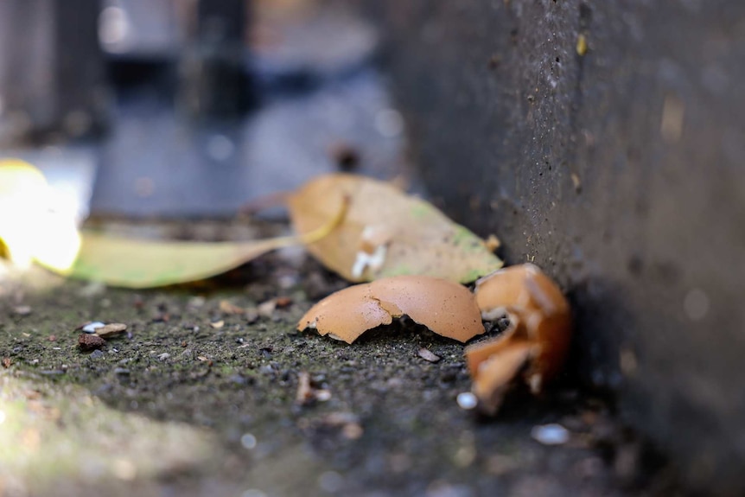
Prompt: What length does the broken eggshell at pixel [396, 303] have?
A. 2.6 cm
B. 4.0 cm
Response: B. 4.0 cm

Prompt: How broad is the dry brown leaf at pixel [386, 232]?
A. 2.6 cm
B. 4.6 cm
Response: A. 2.6 cm

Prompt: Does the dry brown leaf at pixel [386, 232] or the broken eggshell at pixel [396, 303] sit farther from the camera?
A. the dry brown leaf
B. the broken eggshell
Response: A. the dry brown leaf

